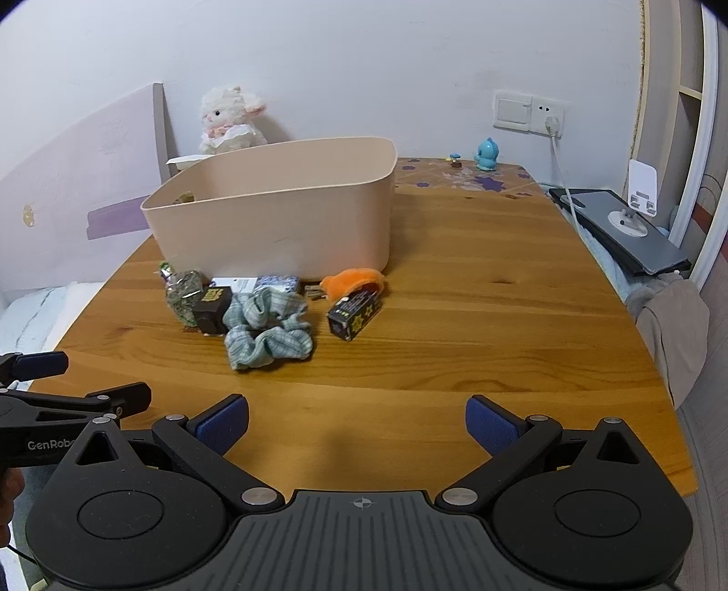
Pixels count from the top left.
> the surface at (x=381, y=102) vs the surface at (x=255, y=388), which is further away
the surface at (x=381, y=102)
> the surface at (x=532, y=290) vs the surface at (x=495, y=93), which is further away
the surface at (x=495, y=93)
> the surface at (x=259, y=173) vs the small blue figurine seen at (x=487, y=155), which is further away
the small blue figurine seen at (x=487, y=155)
> the surface at (x=271, y=262) vs the surface at (x=553, y=429), which is further away
the surface at (x=271, y=262)
